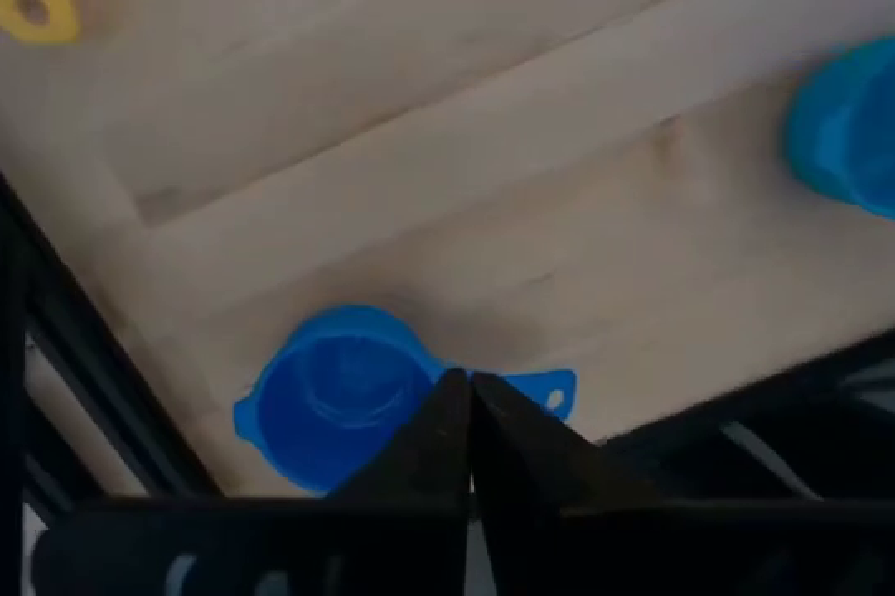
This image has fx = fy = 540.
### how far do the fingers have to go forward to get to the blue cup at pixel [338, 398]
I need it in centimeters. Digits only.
13.9

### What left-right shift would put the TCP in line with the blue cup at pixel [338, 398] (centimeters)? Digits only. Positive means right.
-5.3

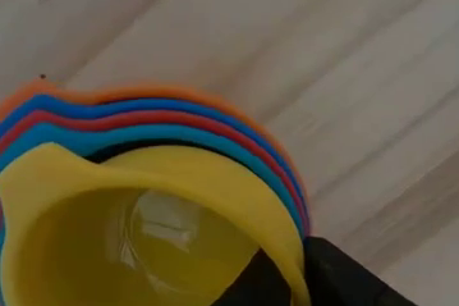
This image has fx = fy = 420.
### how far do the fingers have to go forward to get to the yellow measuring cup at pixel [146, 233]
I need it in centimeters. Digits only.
1.8

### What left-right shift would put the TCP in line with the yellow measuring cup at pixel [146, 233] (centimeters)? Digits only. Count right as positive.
-4.6

